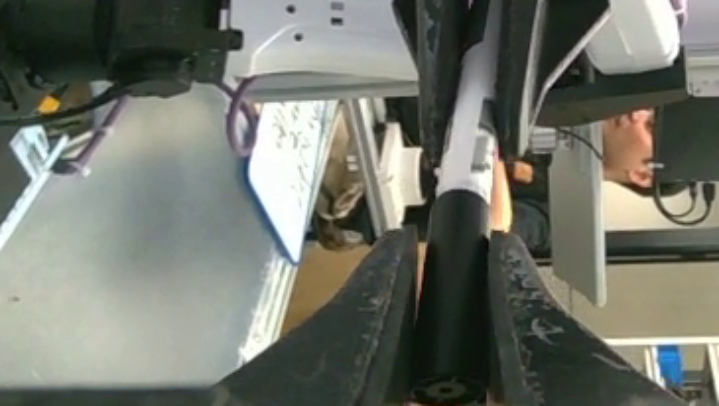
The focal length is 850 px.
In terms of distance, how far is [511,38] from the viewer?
17.2cm

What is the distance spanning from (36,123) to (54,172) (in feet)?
0.189

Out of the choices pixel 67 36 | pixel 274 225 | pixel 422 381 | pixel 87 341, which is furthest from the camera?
pixel 274 225

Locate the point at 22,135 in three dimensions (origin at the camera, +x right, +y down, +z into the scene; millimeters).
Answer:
(-219, -46, 581)

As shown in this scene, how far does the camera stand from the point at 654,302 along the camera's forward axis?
4201 millimetres

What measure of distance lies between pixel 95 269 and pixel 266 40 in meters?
0.249

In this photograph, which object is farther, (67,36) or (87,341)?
(87,341)

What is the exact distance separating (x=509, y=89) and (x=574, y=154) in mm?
1023

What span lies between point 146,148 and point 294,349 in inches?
26.97

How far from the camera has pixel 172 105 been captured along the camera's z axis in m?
0.803

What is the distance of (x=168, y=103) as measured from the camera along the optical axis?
31.11 inches

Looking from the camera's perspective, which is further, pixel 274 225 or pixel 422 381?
pixel 274 225

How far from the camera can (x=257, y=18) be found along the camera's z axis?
0.531 metres

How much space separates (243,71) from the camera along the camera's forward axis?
530 millimetres

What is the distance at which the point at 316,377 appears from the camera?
3.28 inches

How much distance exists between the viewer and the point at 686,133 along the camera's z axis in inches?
41.39

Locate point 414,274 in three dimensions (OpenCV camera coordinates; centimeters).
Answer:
(0.9, 1.1, 12.8)

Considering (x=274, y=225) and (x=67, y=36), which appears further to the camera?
(x=274, y=225)

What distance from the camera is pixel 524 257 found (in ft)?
0.403

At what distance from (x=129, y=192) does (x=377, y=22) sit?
0.284m

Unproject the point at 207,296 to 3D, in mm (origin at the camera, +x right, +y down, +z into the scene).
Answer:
(-146, 90, 868)

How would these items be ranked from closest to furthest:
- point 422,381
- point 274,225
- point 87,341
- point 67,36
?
point 422,381 < point 67,36 < point 87,341 < point 274,225

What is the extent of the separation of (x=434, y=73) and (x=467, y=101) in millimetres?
10
